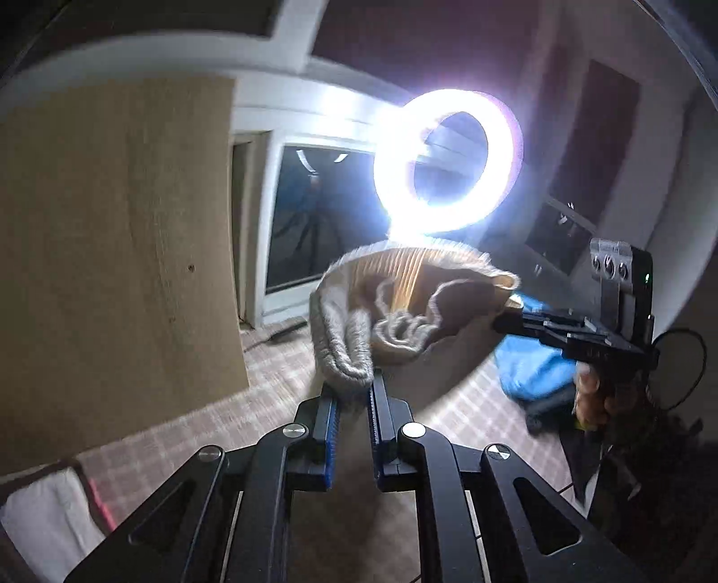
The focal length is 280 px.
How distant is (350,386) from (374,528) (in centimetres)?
28.0

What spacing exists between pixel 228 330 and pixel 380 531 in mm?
320

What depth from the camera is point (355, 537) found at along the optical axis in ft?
0.776

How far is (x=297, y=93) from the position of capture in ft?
0.906

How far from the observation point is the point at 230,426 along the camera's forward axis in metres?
0.310

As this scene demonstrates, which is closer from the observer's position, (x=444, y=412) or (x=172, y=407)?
(x=172, y=407)

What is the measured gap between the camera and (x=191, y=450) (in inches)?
10.41

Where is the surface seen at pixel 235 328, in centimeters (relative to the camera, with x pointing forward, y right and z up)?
(33.2, -15.7, -3.5)

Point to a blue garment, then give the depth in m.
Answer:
(529, 367), 0.460 m

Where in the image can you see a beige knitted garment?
[404, 306]

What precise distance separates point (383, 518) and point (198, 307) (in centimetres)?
34.5

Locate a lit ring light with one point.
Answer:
(390, 178)

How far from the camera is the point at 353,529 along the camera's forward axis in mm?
244

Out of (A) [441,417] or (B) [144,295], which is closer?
(B) [144,295]

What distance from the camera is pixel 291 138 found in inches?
12.42

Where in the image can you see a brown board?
(112, 247)

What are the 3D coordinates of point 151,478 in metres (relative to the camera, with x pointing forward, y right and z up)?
(0.212, -0.251, -0.216)

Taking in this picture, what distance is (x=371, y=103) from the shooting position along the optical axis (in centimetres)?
33.8

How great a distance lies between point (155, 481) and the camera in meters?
0.211

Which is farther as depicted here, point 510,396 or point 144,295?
point 510,396

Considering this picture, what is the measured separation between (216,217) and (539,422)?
0.635 meters
